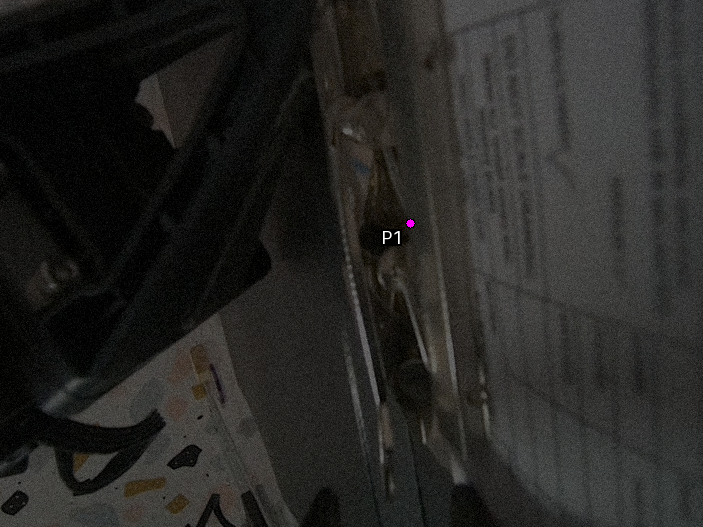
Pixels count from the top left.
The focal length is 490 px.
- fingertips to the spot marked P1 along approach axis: 13 mm
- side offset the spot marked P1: right 4 mm
